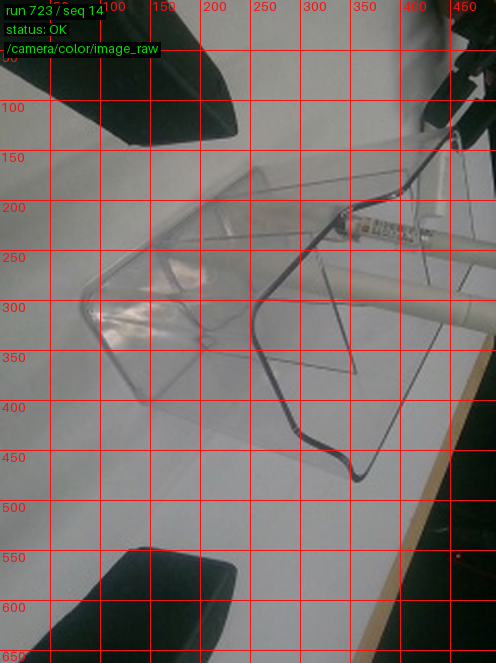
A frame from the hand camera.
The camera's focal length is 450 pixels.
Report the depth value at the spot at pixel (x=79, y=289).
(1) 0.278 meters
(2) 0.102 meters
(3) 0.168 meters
3
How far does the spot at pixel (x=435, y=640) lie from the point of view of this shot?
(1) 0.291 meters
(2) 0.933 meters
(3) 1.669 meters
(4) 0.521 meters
3
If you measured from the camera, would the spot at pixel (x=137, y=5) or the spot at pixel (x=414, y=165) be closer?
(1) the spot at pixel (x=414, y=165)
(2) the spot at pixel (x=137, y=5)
2
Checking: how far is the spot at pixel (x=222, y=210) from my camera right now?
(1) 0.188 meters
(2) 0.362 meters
1
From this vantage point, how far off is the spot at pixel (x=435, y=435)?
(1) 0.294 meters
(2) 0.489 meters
2
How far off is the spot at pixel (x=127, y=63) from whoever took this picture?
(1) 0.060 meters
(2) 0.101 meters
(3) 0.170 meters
1
